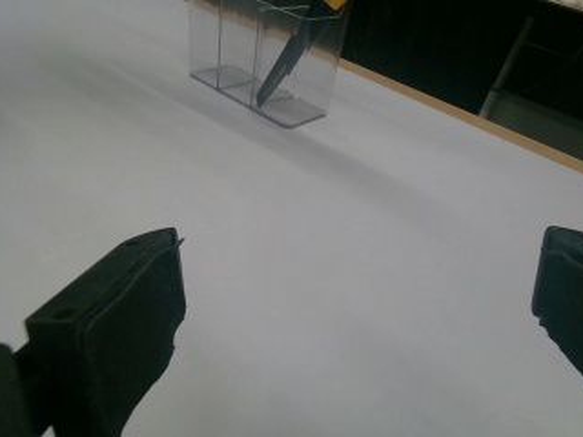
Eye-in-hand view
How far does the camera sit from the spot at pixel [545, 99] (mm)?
1487 mm.
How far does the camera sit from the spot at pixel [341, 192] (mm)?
273 mm.
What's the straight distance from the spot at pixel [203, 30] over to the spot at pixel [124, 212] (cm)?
20.2 cm.
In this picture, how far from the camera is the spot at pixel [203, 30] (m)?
0.346 m.
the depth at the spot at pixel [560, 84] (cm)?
144.1 cm.
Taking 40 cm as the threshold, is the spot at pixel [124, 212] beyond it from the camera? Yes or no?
No.
